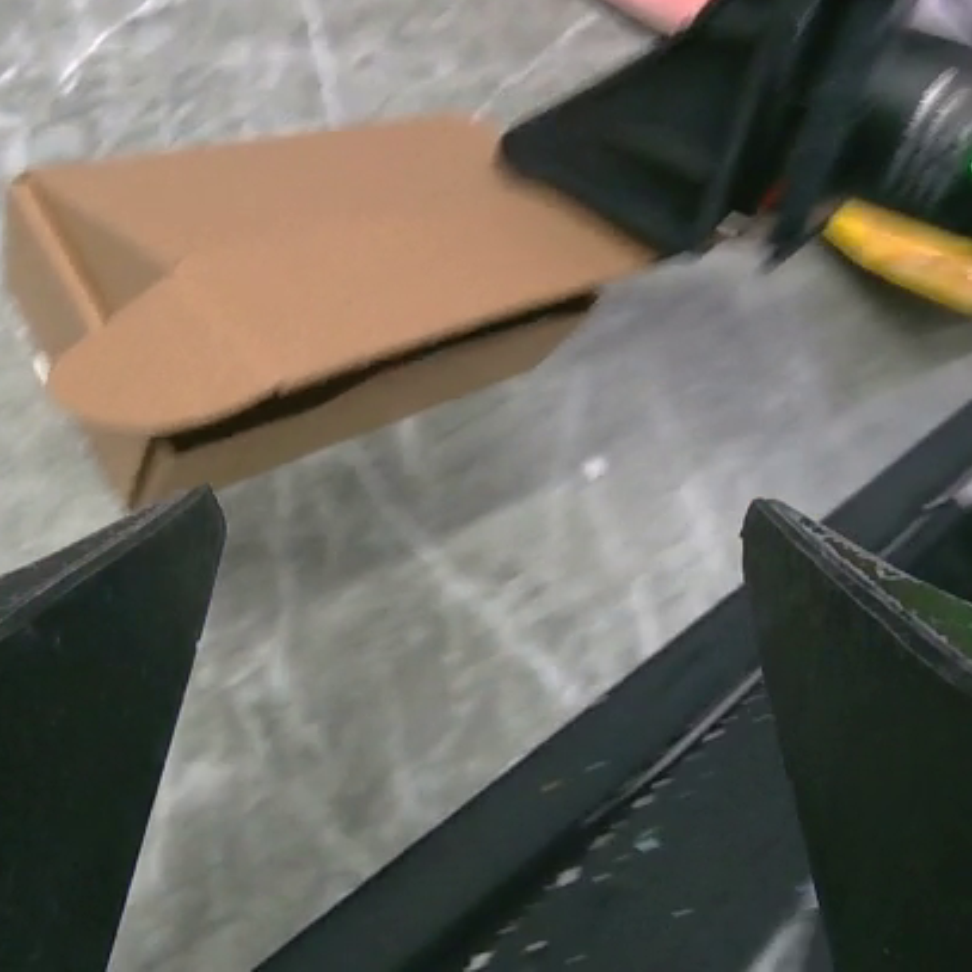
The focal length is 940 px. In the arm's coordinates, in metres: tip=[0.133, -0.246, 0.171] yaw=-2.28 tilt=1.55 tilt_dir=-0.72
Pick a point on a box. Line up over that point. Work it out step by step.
Box: pixel (240, 309)
Going straight down, the gripper lands at: (219, 772)
Error right in the image ≈ -0.038 m (measured parallel to the ground, though from here the point appears right of the landing spot)
Error up in the image ≈ 0.073 m
Image right, in the arm's axes = (cos(yaw), sin(yaw)) = (cos(-2.28), sin(-2.28)) = (-0.651, -0.759)
Image up, in the arm's axes = (-sin(yaw), cos(yaw)) = (0.759, -0.651)
Move = error right × image right + error up × image up = -0.038 × (-0.651, -0.759) + 0.073 × (0.759, -0.651) = (0.080, -0.019) m
Goal = tip + move = (0.133, -0.246) + (0.080, -0.019) = (0.213, -0.265) m
Distance to move = √(0.080² + (-0.019)²) = 0.082 m
Lined up already (within 0.02 m)? 0.082 ≥ 0.02, so no
